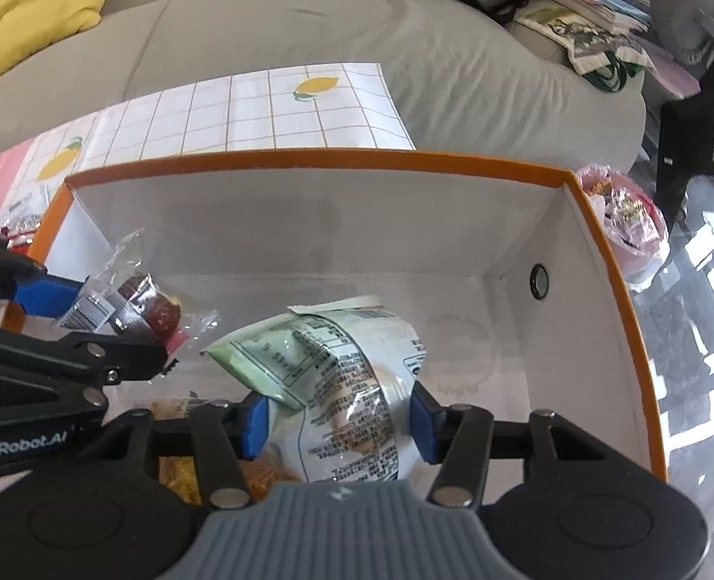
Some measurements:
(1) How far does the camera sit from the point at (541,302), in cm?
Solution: 22.5 centimeters.
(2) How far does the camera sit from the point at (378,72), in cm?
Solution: 45.4 centimeters.
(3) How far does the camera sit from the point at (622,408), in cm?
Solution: 13.8 centimeters.
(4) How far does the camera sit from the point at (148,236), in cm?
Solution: 21.4 centimeters.
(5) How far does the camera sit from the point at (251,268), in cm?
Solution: 25.3 centimeters.
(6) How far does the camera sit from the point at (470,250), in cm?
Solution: 24.5 centimeters.
